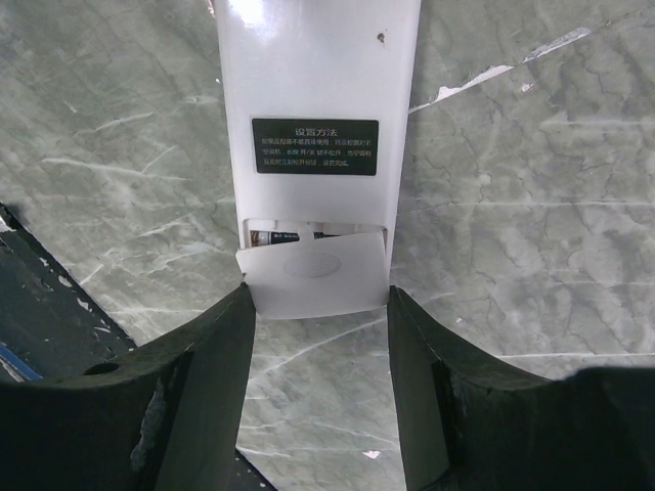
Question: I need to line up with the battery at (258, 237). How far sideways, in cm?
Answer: 2.1 cm to the left, roughly.

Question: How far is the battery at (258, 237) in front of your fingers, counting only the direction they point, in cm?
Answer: 1.0 cm or so.

